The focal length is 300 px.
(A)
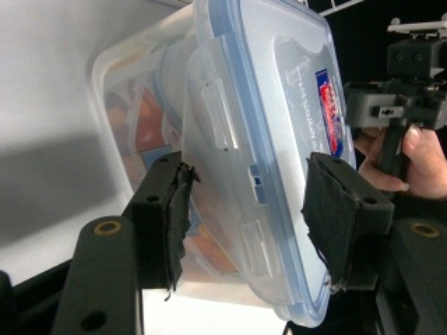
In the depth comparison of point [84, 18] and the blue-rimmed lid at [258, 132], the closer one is the blue-rimmed lid at [258, 132].
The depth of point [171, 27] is 9 cm.
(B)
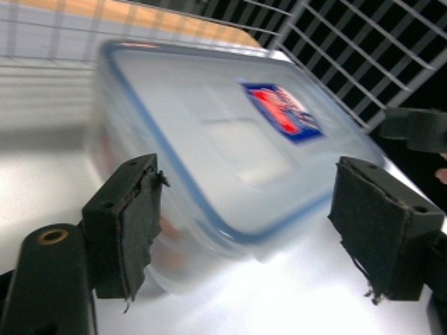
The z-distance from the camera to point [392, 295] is 8 cm.
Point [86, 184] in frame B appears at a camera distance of 17 cm.
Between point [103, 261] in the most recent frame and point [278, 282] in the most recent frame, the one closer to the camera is point [103, 261] in the most recent frame.
